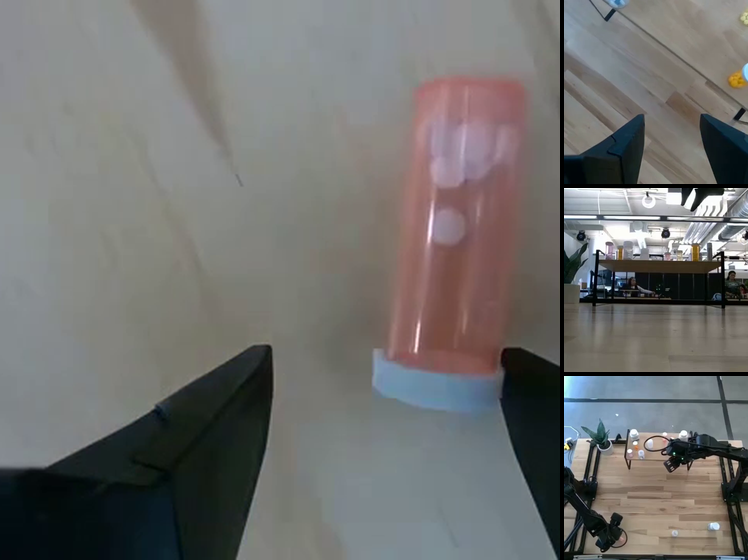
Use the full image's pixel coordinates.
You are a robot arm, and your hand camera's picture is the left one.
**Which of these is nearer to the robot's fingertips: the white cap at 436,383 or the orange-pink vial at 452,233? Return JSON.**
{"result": "white cap"}

